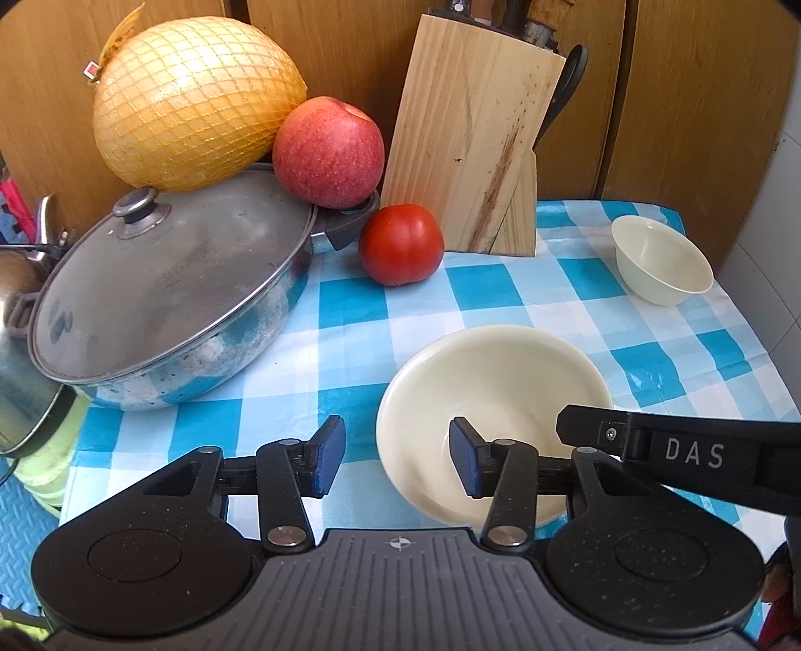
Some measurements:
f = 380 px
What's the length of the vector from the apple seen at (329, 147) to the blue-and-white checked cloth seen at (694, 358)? about 34.0 centimeters
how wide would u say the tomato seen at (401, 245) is about 7.0 centimeters
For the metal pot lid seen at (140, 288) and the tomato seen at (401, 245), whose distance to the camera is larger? the tomato
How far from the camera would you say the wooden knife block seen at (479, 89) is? about 23.1 centimeters
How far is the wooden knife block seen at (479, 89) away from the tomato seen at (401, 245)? about 13.9 centimeters
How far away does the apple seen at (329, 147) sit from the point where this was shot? about 21.7 centimeters
